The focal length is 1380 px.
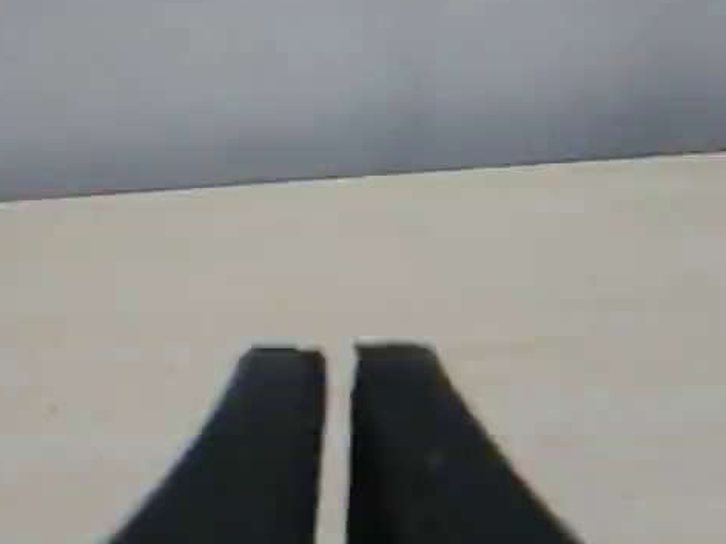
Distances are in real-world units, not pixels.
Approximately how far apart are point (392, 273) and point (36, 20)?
0.232 meters

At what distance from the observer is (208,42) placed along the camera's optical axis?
0.700 m

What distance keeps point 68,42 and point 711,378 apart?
36.2 centimetres

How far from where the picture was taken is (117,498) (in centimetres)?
48.1

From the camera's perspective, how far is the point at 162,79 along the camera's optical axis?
0.708m

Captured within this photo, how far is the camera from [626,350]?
1.802 feet

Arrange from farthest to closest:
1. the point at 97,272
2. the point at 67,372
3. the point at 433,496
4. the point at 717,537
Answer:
1. the point at 97,272
2. the point at 67,372
3. the point at 717,537
4. the point at 433,496

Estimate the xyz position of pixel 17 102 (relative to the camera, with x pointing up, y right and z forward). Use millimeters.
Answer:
(88, -180, 708)

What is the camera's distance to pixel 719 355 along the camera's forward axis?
1.785 feet

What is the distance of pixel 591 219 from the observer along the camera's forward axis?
651 millimetres

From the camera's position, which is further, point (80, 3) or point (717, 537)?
point (80, 3)

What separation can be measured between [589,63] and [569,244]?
13.4 centimetres

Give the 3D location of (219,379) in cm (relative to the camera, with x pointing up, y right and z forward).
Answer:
(-4.2, -5.6, 54.5)

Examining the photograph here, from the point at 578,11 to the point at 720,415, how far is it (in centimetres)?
27.1

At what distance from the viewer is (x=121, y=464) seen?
1.635 feet

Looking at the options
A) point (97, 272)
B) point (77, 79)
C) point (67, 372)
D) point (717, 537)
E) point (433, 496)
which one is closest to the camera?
point (433, 496)

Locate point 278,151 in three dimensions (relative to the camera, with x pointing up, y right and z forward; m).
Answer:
(0.064, -0.045, 0.731)

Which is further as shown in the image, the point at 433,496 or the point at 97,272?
the point at 97,272

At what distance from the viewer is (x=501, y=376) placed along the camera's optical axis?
0.538 meters

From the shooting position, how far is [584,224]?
64.8 centimetres

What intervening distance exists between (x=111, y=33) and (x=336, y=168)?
0.458 ft

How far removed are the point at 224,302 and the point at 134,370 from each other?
62mm

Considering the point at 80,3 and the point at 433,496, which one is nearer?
the point at 433,496
